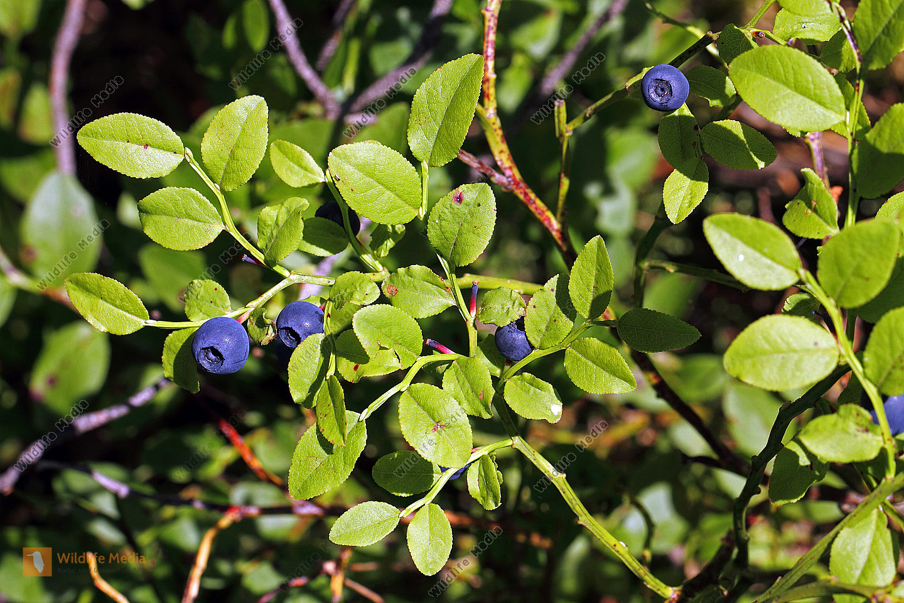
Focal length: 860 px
Operator: distance from the green leaf at pixel (781,353) to the blueberry at pixel (221,345)? Answer in cm. Return JSON.
Robot: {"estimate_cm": 8.3}
Operator: Does the blueberry at pixel (221,345) sit beyond the 5.7 cm mark from the camera? Return JSON.
Robot: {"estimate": true}
Operator: what is distance between point (609,374) and point (592,352)
Answer in cm. Return JSON.
Robot: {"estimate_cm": 0.5}
Operator: What is the distance between the camera and point (324,347)? Answer in cm. Return JSON.
Robot: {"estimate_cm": 13.1}
Operator: For this image, determine the depth of the green leaf at pixel (781,353). Answer in cm. Return JSON.
Robot: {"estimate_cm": 11.0}
Operator: In this photo, does point (592,352) lie less than 5 cm from the point the shot was taken from? Return JSON.
Robot: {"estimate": false}
Operator: Find the real distance, not the image one, between point (324,347) and point (781,332). Answer in cm. Return JSON.
Robot: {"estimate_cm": 6.5}
Operator: I need to know which of point (609,374) and point (781,332) is farther from the camera. Return JSON.
Robot: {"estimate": "point (609,374)"}
